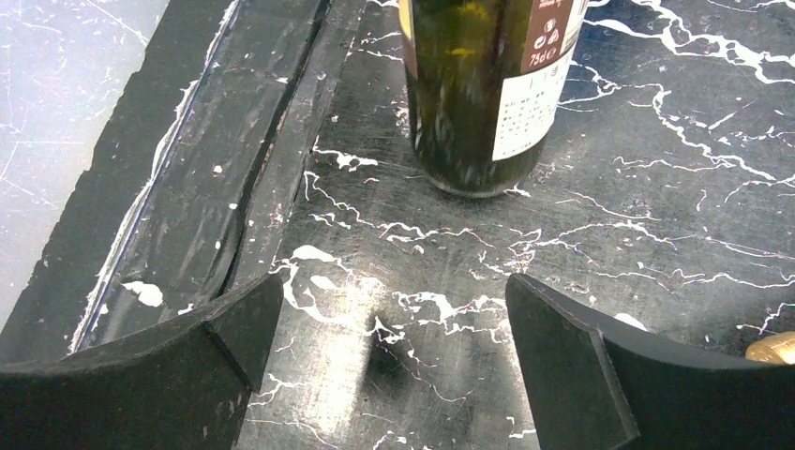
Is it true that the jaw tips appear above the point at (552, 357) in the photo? yes
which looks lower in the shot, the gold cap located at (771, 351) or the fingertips the gold cap located at (771, 351)
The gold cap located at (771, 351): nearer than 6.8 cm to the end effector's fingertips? no
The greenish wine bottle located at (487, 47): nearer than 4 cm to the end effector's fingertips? no
